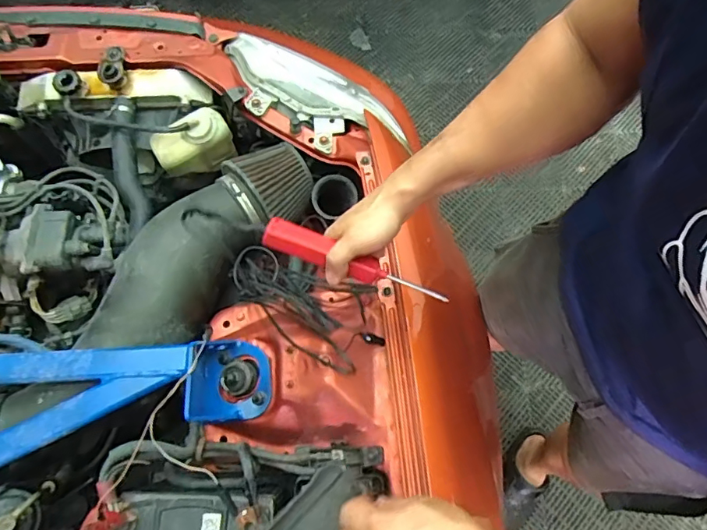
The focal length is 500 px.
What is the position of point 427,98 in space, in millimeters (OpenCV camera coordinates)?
(251, -562, 1676)

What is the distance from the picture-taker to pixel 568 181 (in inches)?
30.19

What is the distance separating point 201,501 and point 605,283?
53.2cm

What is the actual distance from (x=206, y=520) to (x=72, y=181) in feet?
1.819

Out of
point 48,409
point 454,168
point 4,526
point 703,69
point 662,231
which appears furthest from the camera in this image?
point 48,409

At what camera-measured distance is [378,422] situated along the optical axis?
656 mm

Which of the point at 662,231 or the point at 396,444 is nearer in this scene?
the point at 662,231

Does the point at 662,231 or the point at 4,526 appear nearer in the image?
the point at 662,231

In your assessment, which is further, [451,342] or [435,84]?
[435,84]

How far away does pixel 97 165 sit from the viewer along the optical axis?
104.2 centimetres

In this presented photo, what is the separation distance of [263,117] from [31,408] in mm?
567

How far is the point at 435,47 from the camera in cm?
173.8

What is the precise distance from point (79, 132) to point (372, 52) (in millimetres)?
1079

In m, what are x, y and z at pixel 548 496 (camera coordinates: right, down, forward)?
(0.511, 0.608, 1.297)

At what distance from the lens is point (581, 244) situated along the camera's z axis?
1.644 feet

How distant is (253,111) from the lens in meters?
0.876

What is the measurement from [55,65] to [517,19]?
152.8 cm

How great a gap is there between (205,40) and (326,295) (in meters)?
0.620

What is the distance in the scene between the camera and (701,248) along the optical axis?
27.1cm

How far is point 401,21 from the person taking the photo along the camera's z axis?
1773 millimetres

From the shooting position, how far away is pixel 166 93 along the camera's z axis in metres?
0.957

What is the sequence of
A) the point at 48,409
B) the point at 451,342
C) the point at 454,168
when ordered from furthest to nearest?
the point at 451,342
the point at 48,409
the point at 454,168

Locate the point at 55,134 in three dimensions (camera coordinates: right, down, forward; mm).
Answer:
(-586, -257, 989)
